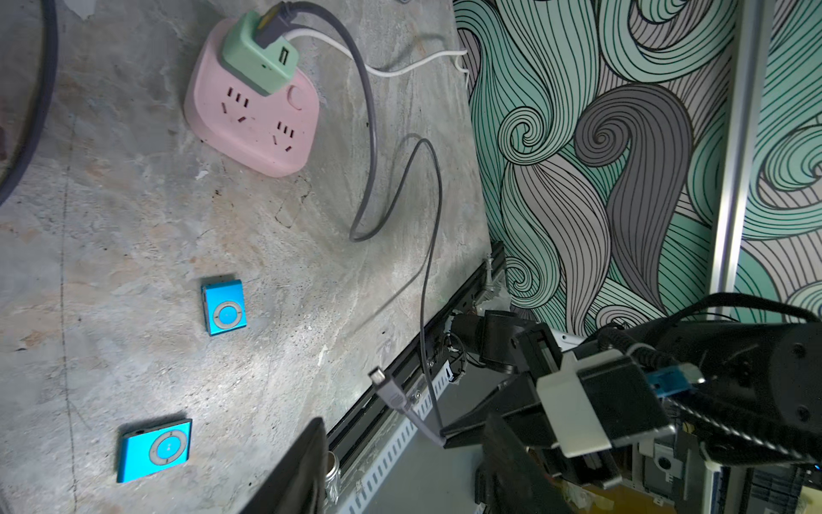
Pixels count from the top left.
in the cam frame, jaws up or down toward the green charger

up

How far am I from the pink power strip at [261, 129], measured at the fingertips, in inches?

9.9

Should the TCP slide left or right to align with the green charger?

left

How far should the end effector advance along its axis to be level with the green charger, in inches?

7.5

